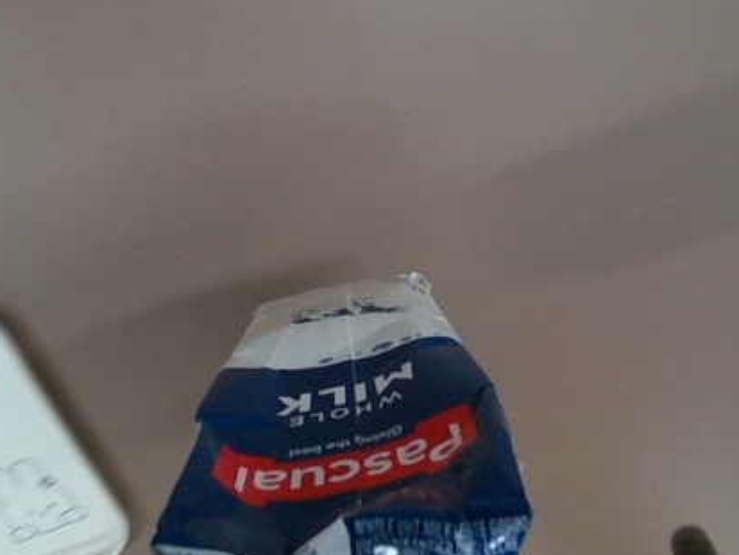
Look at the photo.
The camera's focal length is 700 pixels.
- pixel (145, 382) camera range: 478 mm
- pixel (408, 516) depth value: 102 mm
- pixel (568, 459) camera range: 511 mm
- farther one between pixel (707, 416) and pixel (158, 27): Pixel (707, 416)
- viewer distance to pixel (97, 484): 495 mm
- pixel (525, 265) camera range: 459 mm
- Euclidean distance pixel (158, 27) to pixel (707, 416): 458 mm
